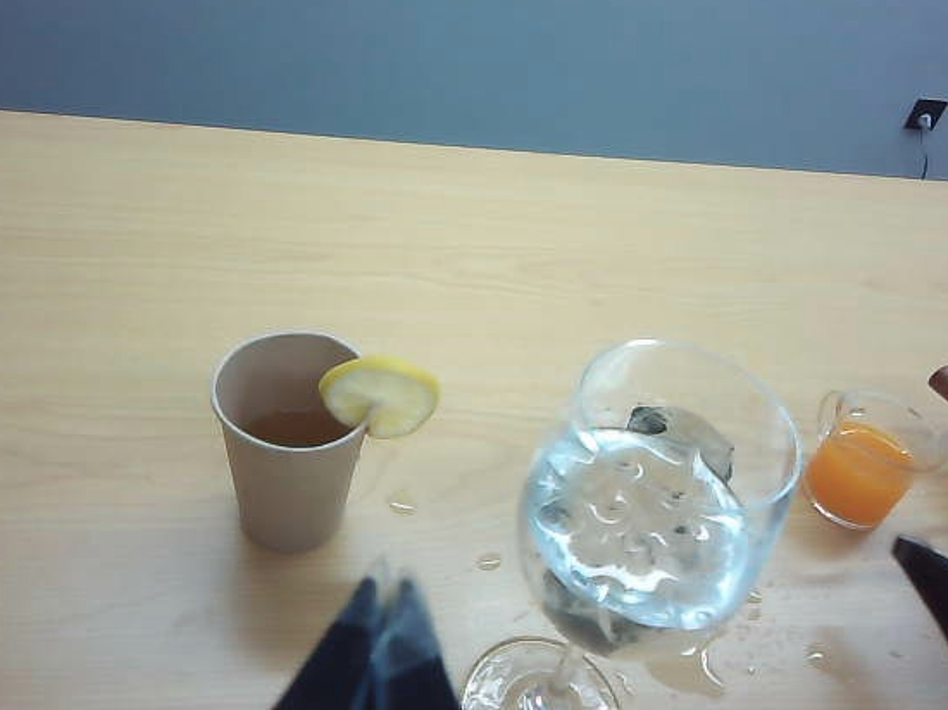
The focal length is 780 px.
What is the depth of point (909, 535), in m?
0.461
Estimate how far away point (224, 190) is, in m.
0.631
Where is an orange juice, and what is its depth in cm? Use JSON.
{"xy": [860, 469], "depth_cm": 44.0}
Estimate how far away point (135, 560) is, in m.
0.379
